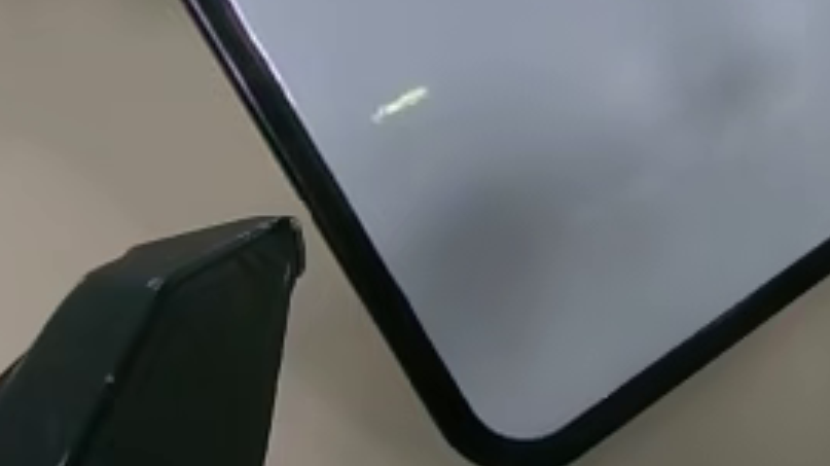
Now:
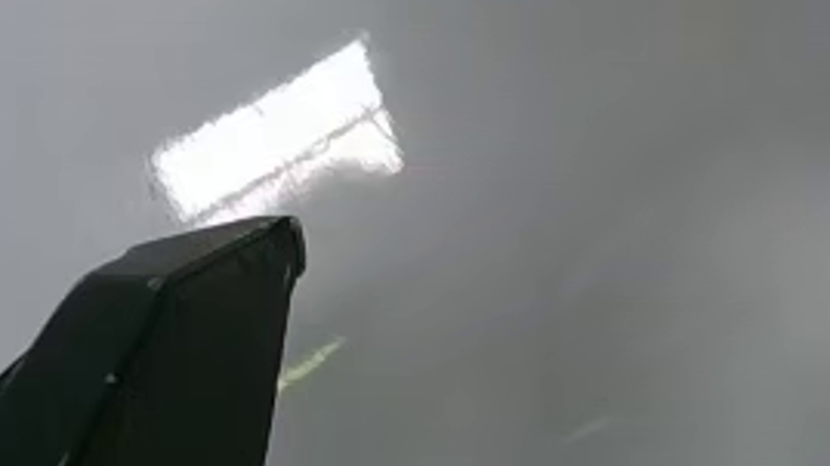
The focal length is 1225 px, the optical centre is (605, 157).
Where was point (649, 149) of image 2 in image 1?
out of view
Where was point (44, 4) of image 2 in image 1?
out of view
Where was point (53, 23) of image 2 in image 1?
out of view
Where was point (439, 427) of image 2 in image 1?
out of view
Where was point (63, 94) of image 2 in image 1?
out of view
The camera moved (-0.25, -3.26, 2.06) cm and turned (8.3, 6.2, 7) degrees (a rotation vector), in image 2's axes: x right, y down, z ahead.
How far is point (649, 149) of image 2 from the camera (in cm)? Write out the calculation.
Same point in image 1: out of view, so can't triangulate
Depth by eye ≈ 18.1 cm
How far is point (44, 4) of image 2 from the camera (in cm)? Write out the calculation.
Same point in image 1: out of view, so can't triangulate
Depth by eye ≈ 15.0 cm
